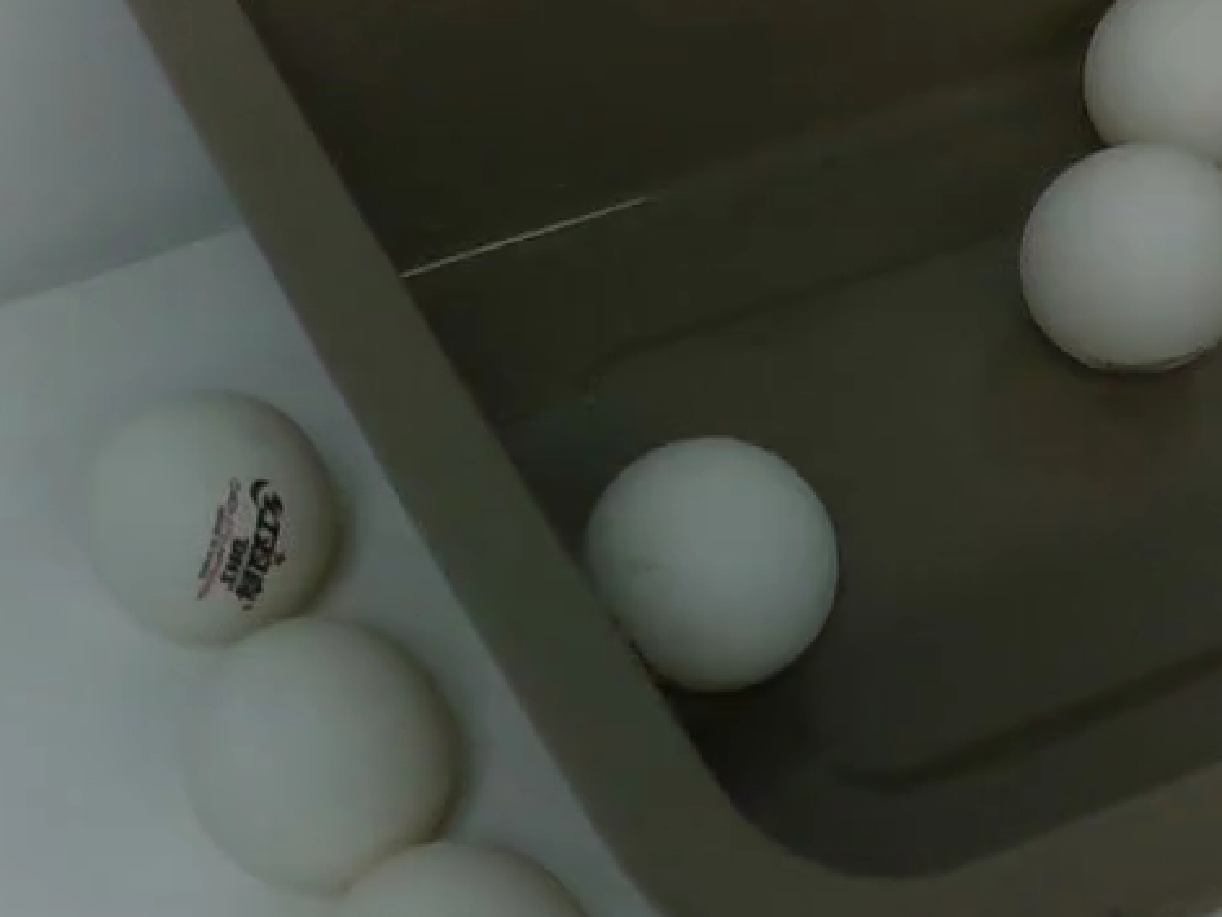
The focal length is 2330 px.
the whole ball at <327, 734>, width
[mm] Tell me briefly.
Roughly 38 millimetres.

For this photo, is the whole ball at <327, 734> or the plain ball at <1199, 47> closer to the camera? Tell me briefly.
The whole ball is closer.

